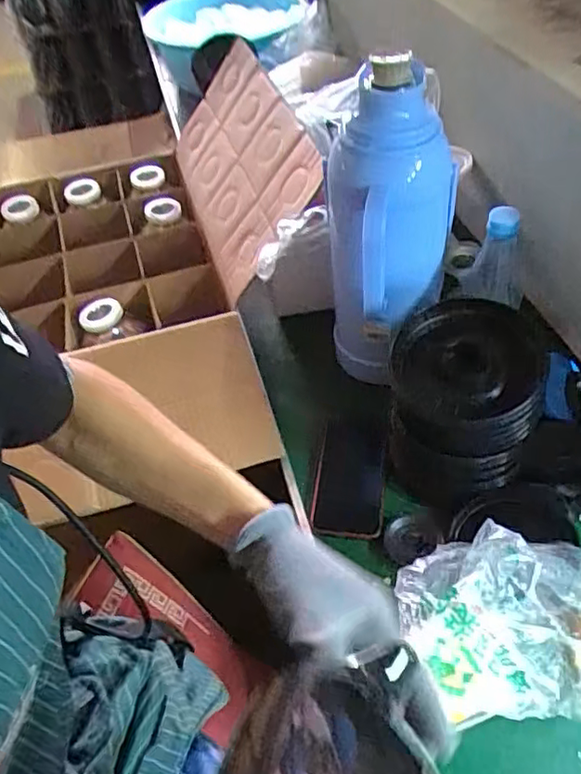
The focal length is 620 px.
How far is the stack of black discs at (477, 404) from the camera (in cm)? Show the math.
Endpoints: (457, 299), (457, 510)
Real size ≈ 21.5 cm
Size in the image = 510 - 299 = 211 px
Depth = focal length · real size / size in the image = 620 · 21.5 / 211 = 63.2 cm
